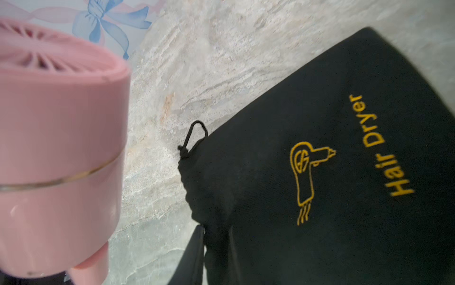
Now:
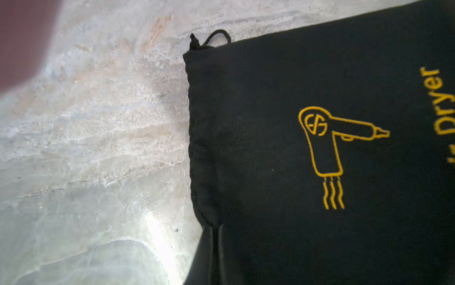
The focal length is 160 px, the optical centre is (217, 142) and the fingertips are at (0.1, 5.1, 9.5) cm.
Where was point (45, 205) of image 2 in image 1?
[130, 235]
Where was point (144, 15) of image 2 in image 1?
[157, 96]
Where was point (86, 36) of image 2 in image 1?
[128, 121]
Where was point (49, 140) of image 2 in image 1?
[123, 195]
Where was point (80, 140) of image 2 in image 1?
[139, 191]
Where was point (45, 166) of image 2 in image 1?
[125, 211]
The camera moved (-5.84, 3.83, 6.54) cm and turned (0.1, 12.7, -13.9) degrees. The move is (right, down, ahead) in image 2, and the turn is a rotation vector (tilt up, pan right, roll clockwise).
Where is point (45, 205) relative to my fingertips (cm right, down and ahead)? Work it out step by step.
Same point in image 1: (130, 235)
Lens distortion: small, but non-square pixels can throw off triangulation
Depth ~ 14.3 cm
Right of the camera ~ -15.5 cm
Down from the camera ~ 5.3 cm
From the fingertips = (right, down, depth) - fingertips = (-15.5, 5.3, 14.3) - (0.1, 5.1, 9.5) = (-15.6, 0.2, 4.8) cm
Between the fingers? no
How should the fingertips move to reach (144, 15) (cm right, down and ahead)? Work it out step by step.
Same point in image 1: (157, 96)
Lens distortion: small
Without the rotation = (157, 96) rotated by (-0.1, -12.7, 13.9) degrees = (128, 72)
Disparity in y = 72 - 15 = 57 px
Pixels from centre = 72 - 142 = -70 px
Depth = (focal length * move down - pixels from centre * move ahead) / disparity = (160 * 3.83 - (-70) * 6.54) / 57 = (612.8 - (-457.8)) / 57 = 1070.6 / 57 = 18.8 cm
Right of the camera ~ -8.6 cm
Down from the camera ~ -14.0 cm
From the fingertips = (right, down, depth) - fingertips = (-8.6, -14.0, 18.8) - (0.1, 5.1, 9.5) = (-8.7, -19.1, 9.3) cm
Between the fingers? no
